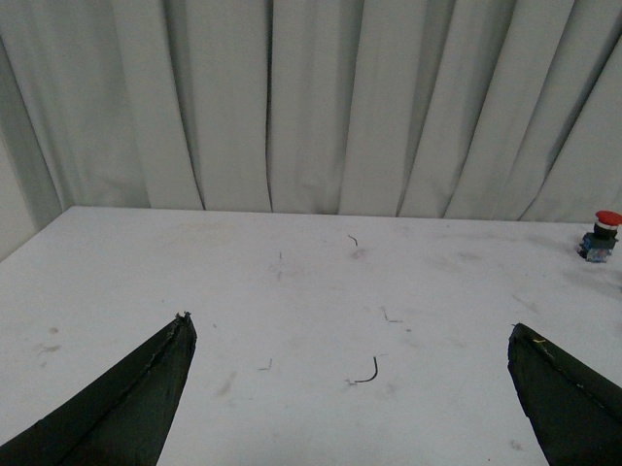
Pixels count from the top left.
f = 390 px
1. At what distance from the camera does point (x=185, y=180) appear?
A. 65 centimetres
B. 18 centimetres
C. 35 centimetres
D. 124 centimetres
A
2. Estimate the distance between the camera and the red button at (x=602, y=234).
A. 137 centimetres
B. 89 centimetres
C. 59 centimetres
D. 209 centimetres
C
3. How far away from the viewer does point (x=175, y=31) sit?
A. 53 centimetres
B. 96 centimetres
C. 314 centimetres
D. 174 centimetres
A
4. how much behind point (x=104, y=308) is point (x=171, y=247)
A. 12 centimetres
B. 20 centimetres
A
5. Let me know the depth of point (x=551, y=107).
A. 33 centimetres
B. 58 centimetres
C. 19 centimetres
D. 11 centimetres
B
